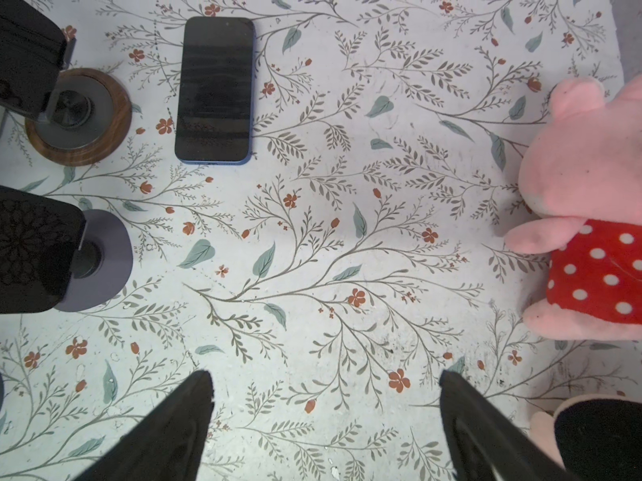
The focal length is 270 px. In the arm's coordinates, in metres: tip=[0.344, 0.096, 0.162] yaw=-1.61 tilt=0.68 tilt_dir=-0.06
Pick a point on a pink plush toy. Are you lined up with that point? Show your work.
Pink plush toy: at (598, 172)
Spot straight below the gripper: (320, 330)
Offset right in the image ≈ 0.205 m
Offset up in the image ≈ 0.110 m
Image right, in the arm's axes = (cos(yaw), sin(yaw)) = (cos(-1.61), sin(-1.61)) = (-0.039, -0.999)
Image up, in the arm's axes = (-sin(yaw), cos(yaw)) = (0.999, -0.039)
Move = offset right × image right + offset up × image up = 0.205 × (-0.039, -0.999) + 0.110 × (0.999, -0.039) = (0.102, -0.209) m
Target = tip + move = (0.344, 0.096) + (0.102, -0.209) = (0.446, -0.113) m
Distance to move = √(0.102² + (-0.209)²) = 0.233 m
Lined up (within 0.02 m)? 0.233 ≥ 0.02, so no
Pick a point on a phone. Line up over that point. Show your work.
Phone: at (218, 52)
Spot straight below the gripper: (320, 330)
Offset right in the image ≈ -0.103 m
Offset up in the image ≈ 0.252 m
Image right, in the arm's axes = (cos(yaw), sin(yaw)) = (cos(-1.61), sin(-1.61)) = (-0.039, -0.999)
Image up, in the arm's axes = (-sin(yaw), cos(yaw)) = (0.999, -0.039)
Move = offset right × image right + offset up × image up = -0.103 × (-0.039, -0.999) + 0.252 × (0.999, -0.039) = (0.256, 0.093) m
Target = tip + move = (0.344, 0.096) + (0.256, 0.093) = (0.600, 0.189) m
Distance to move = √(0.256² + 0.093²) = 0.272 m
Already lined up (within 0.02 m)? 0.272 ≥ 0.02, so no
